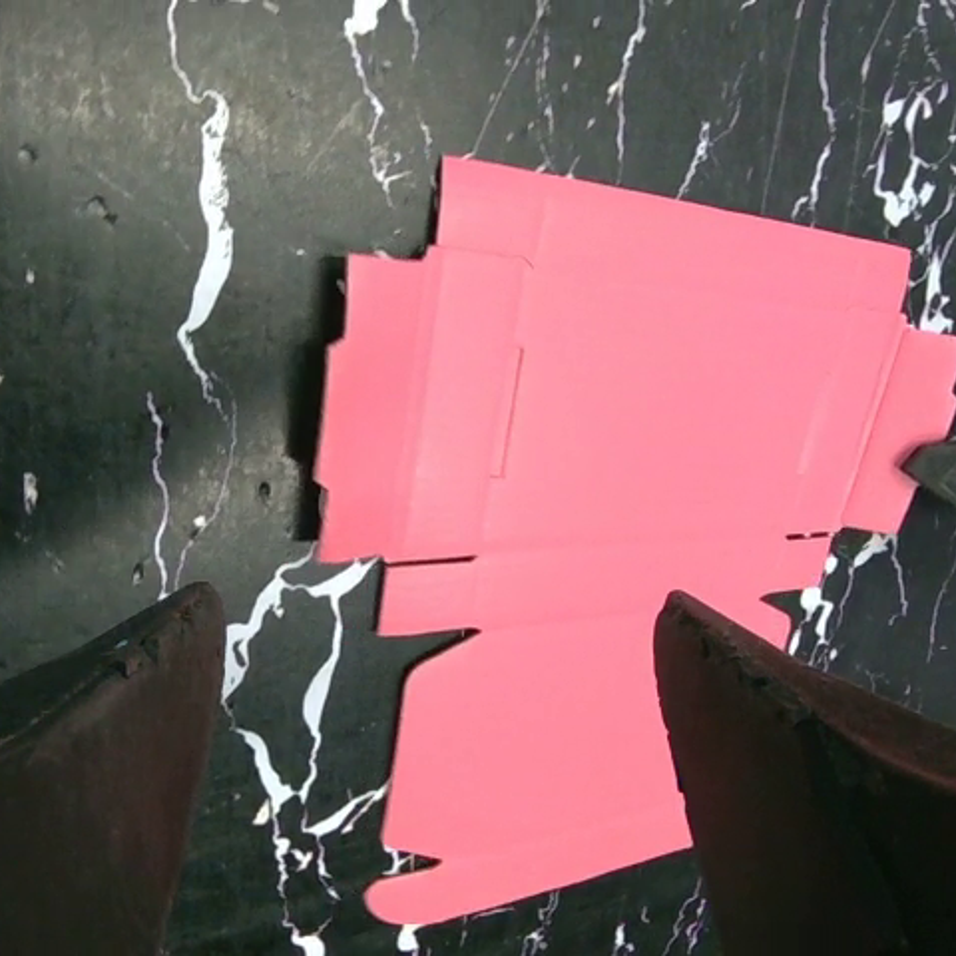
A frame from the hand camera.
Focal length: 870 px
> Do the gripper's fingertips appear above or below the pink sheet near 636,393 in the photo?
below
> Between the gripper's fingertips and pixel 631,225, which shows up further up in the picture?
pixel 631,225
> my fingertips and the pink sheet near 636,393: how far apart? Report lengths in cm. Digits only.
12.1
